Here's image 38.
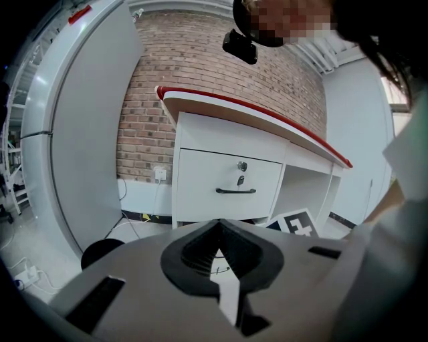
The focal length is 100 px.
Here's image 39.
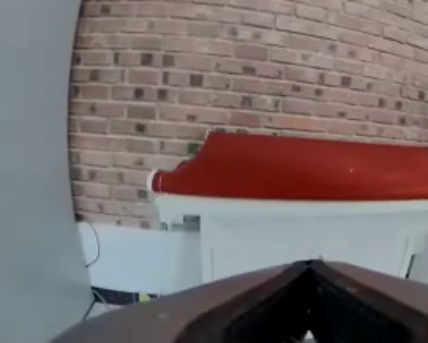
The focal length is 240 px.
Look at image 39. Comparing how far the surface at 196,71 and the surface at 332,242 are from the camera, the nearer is the surface at 332,242.
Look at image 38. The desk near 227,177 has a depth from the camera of 24.8 cm.
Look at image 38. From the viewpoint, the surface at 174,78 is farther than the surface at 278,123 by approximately 42.9 cm.
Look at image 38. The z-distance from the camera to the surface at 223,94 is 72.2 cm.
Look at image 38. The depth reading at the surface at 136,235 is 57.2 cm.
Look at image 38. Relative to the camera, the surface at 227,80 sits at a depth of 70.0 cm.
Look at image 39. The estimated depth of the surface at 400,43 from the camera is 65.8 cm.
